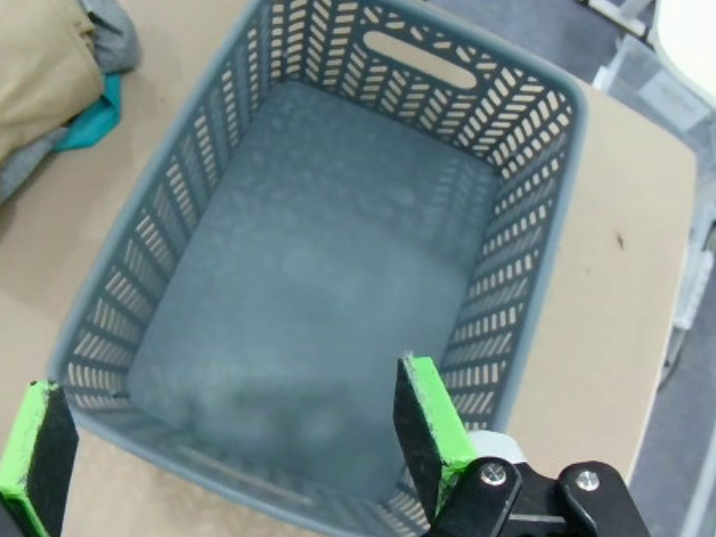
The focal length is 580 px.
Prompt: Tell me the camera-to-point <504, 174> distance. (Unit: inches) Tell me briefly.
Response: Roughly 17.1 inches.

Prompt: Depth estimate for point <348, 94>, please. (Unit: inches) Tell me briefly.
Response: Point <348, 94> sits about 17.1 inches away.

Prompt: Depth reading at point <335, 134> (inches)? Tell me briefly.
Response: About 17.0 inches from the camera.

